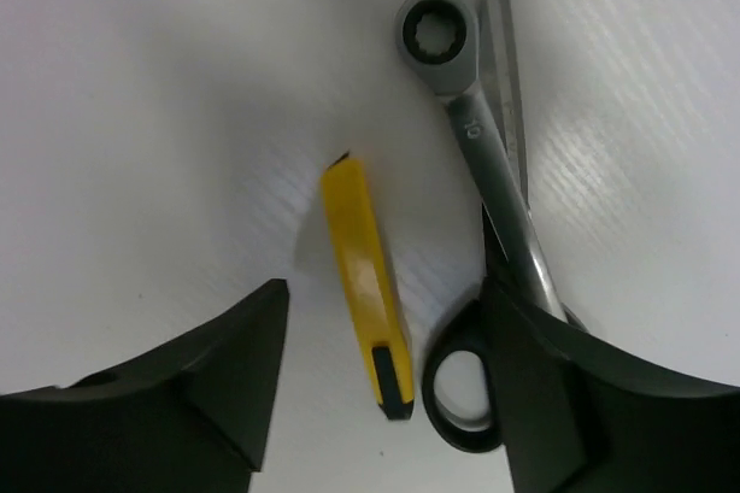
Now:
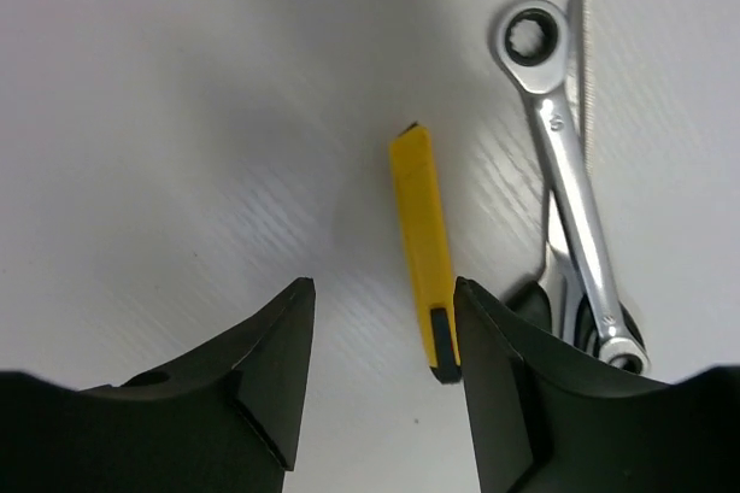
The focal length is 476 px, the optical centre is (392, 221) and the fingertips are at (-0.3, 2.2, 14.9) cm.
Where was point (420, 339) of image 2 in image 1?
[366, 377]
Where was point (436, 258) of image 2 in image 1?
[371, 294]
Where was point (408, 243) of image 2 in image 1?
[346, 281]
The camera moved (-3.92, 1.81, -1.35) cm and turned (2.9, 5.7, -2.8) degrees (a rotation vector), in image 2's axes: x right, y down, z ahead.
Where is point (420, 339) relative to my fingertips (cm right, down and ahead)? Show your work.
Same point in image 1: (366, 377)
Lens distortion: small
Without the rotation = (366, 377) rotated by (-2.9, -5.7, 2.8) degrees = (309, 403)
Parallax in x = 309 - 420 = -111 px
Pixels from centre = 309 - 392 = -83 px
Depth = (focal length * move right - pixels from centre * move ahead) / parallax = (476 * (-3.92) - (-83) * (-1.35)) / (-111) = (-1865.92 - 112.05) / (-111) = -1977.97 / (-111) = 17.8 cm
Right of the camera = (x - centre x) * depth / focal length = (420 - 392) * 17.8 / 476 = 1.0 cm
Down from the camera = (y - centre y) * depth / focal length = (339 - 221) * 17.8 / 476 = 4.4 cm
From the fingertips = (right, down, depth) - fingertips = (1.0, 4.4, 17.8) - (-0.3, 2.2, 14.9) = (1.3, 2.2, 2.9) cm
If I closed now, would that point be between the fingertips? no
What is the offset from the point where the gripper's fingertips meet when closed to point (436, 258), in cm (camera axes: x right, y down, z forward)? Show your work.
Same point in image 1: (371, 294)
Lens distortion: small
Without the rotation = (371, 294) rotated by (-2.9, -5.7, 2.8) degrees = (319, 317)
Parallax in x = 319 - 436 = -117 px
Pixels from centre = 319 - 392 = -73 px
Depth = (focal length * move right - pixels from centre * move ahead) / parallax = (476 * (-3.92) - (-73) * (-1.35)) / (-117) = (-1865.92 - 98.55) / (-117) = -1964.47 / (-117) = 16.8 cm
Right of the camera = (x - centre x) * depth / focal length = (436 - 392) * 16.8 / 476 = 1.6 cm
Down from the camera = (y - centre y) * depth / focal length = (258 - 221) * 16.8 / 476 = 1.3 cm
From the fingertips = (right, down, depth) - fingertips = (1.6, 1.3, 16.8) - (-0.3, 2.2, 14.9) = (1.9, -0.9, 1.9) cm
If I closed now, would that point be between the fingertips? no
